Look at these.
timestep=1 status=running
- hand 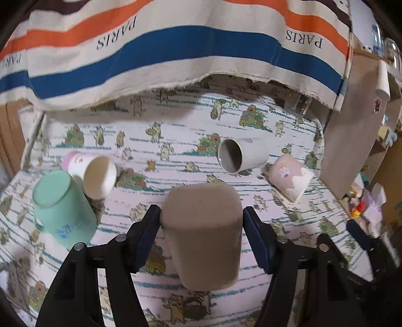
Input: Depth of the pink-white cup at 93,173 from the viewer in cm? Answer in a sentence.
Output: The estimated depth of the pink-white cup at 93,173 from the camera is 22.2 cm.
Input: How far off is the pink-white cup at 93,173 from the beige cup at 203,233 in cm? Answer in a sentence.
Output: From the beige cup at 203,233 to the pink-white cup at 93,173 it is 22.7 cm.
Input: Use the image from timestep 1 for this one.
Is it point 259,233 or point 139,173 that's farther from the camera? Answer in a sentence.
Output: Of point 259,233 and point 139,173, the more distant from the viewpoint is point 139,173.
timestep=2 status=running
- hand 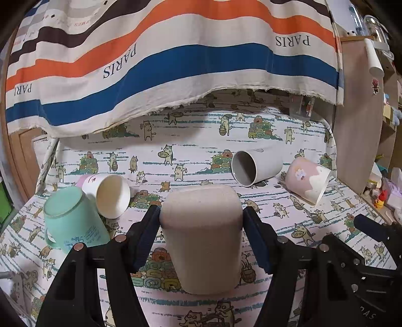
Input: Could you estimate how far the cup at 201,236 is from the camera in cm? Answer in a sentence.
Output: Judging by eye, the cup at 201,236 is 10.1 cm from the camera.
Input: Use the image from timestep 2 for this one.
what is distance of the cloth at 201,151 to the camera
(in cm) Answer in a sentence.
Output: The estimated depth of the cloth at 201,151 from the camera is 39.5 cm.
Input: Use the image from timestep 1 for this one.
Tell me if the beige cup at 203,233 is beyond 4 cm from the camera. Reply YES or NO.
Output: YES.
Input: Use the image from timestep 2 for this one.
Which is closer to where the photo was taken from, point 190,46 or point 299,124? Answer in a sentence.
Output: Looking at point 190,46 and point 299,124, the camera sits closer to point 190,46.
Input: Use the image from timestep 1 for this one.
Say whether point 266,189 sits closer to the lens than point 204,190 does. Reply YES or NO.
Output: NO.
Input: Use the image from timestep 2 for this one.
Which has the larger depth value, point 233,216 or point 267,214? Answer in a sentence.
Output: Of point 233,216 and point 267,214, the one farther from the camera is point 267,214.
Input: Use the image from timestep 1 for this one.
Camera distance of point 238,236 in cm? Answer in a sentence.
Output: The estimated depth of point 238,236 from the camera is 10.5 cm.
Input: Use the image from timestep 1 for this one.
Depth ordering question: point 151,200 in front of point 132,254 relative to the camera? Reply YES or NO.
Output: NO.
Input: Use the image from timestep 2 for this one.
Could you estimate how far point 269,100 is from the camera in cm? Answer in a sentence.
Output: From where the picture was taken, point 269,100 is about 49.9 cm away.
